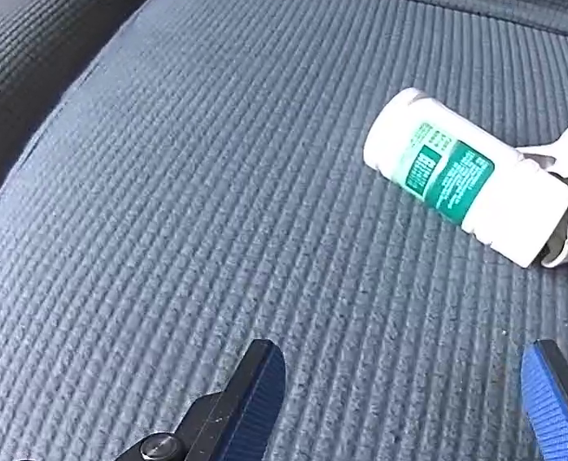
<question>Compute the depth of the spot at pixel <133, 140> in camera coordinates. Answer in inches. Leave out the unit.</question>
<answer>9.5</answer>
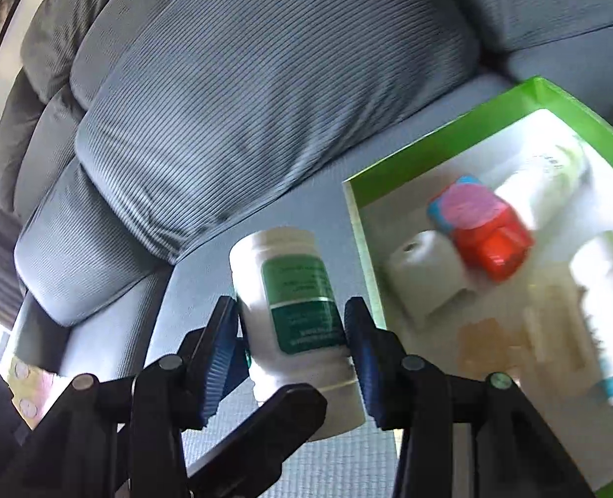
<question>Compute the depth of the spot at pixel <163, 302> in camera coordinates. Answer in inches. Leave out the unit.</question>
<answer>21.1</answer>
